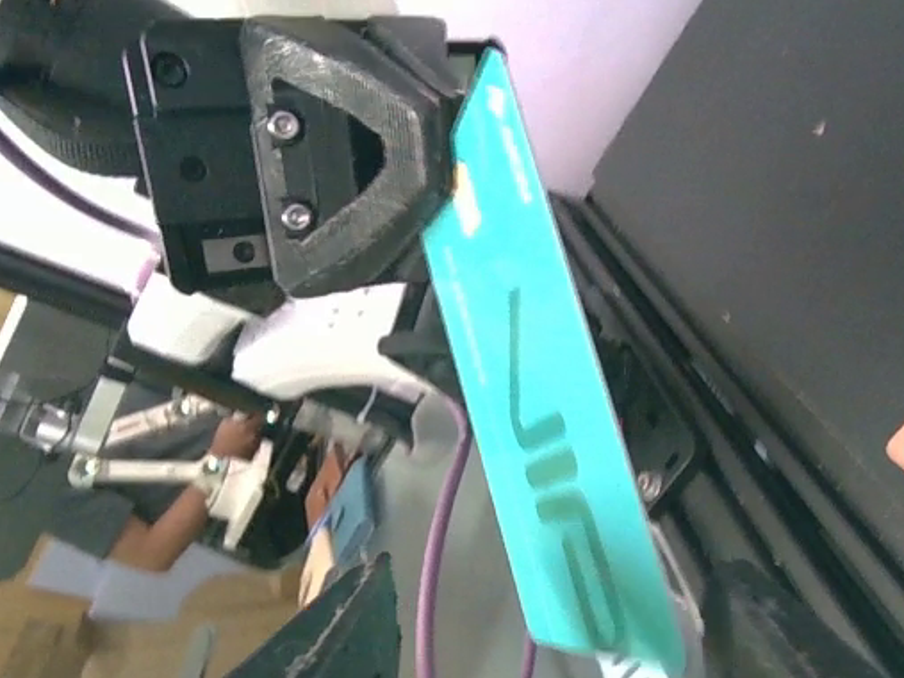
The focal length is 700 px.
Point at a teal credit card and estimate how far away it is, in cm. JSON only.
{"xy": [583, 559], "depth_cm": 10.0}
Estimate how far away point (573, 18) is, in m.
0.617
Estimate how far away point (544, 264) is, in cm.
9.6
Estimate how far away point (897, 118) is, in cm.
33.3
